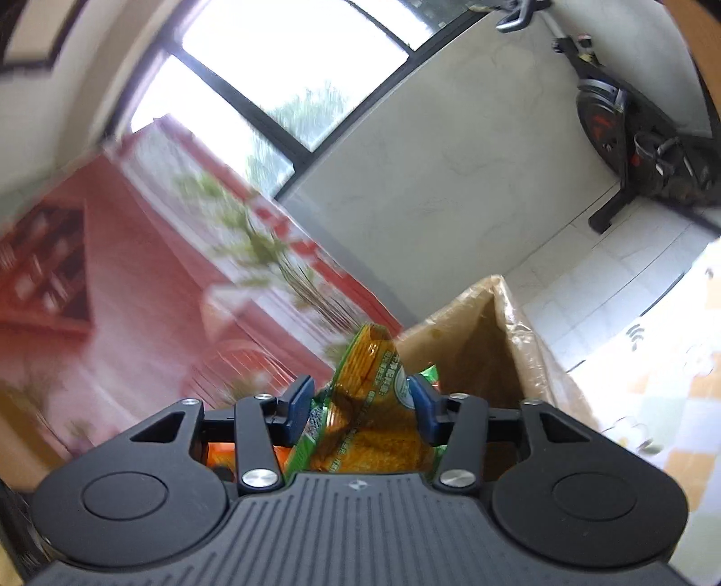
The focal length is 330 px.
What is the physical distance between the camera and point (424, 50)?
1135 millimetres

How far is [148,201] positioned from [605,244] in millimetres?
1843

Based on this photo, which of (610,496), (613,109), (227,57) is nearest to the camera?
(610,496)

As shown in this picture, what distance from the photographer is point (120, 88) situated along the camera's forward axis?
4.796 ft

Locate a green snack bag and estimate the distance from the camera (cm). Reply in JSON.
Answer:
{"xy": [374, 406], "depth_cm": 13.0}

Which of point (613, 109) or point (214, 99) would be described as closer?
point (613, 109)

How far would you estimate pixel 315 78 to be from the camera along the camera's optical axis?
1.52 metres

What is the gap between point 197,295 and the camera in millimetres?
1101

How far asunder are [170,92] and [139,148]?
2.996 feet

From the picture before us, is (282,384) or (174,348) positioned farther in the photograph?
(282,384)

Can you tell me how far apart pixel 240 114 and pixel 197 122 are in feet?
1.14

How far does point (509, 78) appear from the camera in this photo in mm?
1075

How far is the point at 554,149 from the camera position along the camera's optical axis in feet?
3.95

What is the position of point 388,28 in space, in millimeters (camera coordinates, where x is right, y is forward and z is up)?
(148, 1214, 1287)

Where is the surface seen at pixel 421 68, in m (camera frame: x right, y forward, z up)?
(0.258, 1.119, 0.937)

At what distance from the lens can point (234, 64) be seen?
1.53 metres

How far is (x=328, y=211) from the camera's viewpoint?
5.011ft

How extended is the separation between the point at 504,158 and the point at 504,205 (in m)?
0.22
